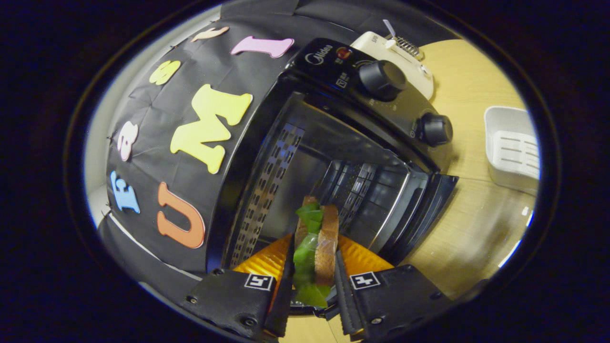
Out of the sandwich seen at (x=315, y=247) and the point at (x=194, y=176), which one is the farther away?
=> the point at (x=194, y=176)
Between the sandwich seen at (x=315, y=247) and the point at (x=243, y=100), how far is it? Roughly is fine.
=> 563 mm
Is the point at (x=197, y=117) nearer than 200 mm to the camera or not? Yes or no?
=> no
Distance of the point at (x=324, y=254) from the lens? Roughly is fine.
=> 94 mm
